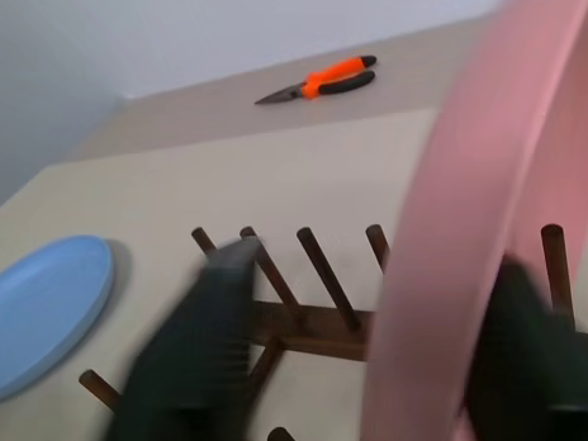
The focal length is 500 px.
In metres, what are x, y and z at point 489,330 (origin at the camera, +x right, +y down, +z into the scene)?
(0.027, 0.015, 0.070)

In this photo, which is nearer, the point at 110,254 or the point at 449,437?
the point at 449,437

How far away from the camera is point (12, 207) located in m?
0.765

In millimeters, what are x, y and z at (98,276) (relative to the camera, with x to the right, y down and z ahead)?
(-186, 53, 475)

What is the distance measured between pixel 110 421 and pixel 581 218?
0.214 metres

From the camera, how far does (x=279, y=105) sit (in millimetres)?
618

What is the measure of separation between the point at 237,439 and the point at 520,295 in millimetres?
45

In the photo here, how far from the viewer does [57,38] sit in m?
0.854

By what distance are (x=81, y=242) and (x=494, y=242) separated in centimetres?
51.6

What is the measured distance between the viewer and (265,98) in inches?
25.28

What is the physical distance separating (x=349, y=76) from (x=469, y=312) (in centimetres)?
56.5

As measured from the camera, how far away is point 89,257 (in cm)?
50.7

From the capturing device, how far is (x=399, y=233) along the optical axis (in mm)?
76

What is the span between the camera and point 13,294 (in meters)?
0.523

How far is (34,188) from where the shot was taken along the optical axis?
2.570 feet

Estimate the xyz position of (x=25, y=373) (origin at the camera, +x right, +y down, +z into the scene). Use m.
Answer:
(-0.209, 0.119, 0.388)

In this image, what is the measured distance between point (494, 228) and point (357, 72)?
1.850 feet

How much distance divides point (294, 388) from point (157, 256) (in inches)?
9.01

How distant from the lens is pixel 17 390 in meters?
0.402

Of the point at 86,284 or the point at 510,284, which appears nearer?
the point at 510,284

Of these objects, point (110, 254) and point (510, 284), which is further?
point (110, 254)
